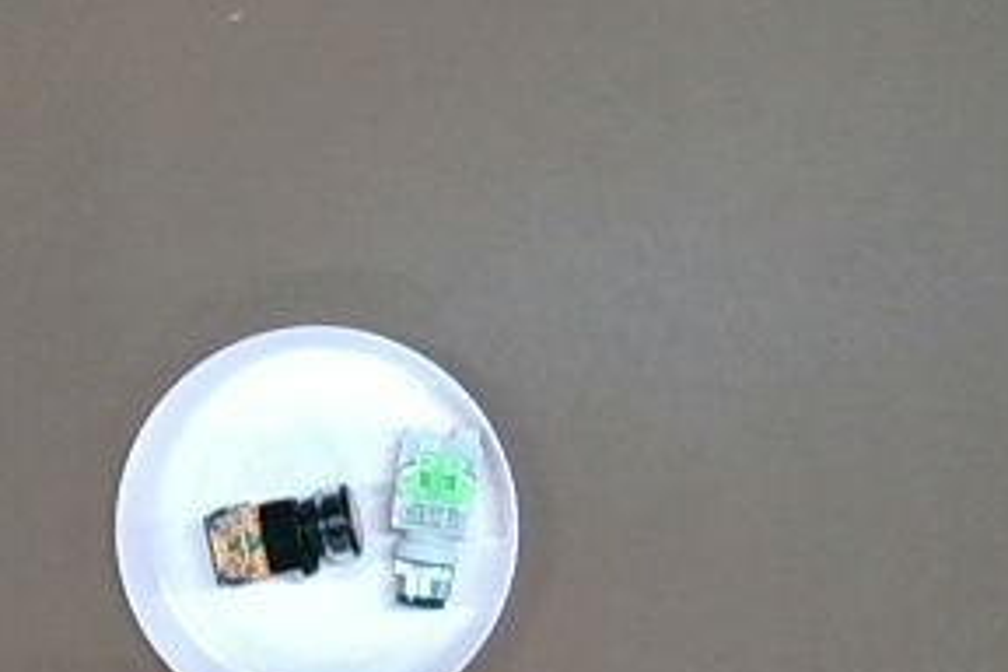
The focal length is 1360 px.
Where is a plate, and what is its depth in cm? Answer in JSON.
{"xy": [309, 663], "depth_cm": 62.9}
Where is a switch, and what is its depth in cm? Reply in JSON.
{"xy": [285, 537], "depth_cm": 60.7}
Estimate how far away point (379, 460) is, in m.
0.63
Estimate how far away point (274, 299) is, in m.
0.64
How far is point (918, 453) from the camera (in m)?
0.63
